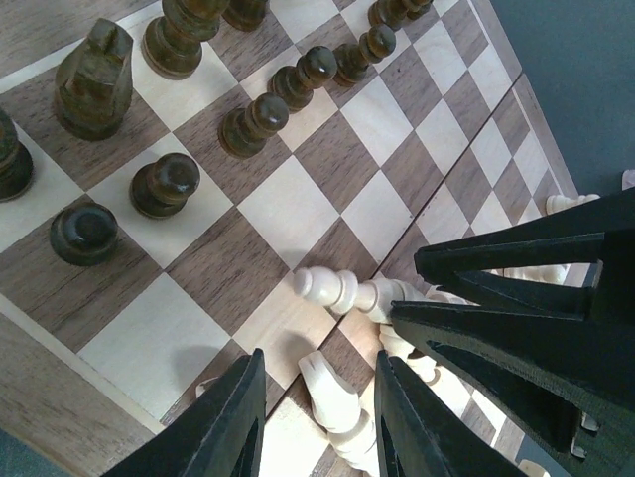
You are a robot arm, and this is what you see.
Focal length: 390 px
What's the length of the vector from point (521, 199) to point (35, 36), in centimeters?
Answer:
Around 23 cm.
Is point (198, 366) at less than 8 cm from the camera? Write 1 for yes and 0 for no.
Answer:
0
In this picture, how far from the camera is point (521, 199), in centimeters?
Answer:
Close to 23 cm.
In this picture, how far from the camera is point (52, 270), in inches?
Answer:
Maybe 4 in.
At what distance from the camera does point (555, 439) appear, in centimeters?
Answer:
I'd estimate 11 cm.
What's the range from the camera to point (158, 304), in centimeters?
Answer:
Approximately 11 cm.
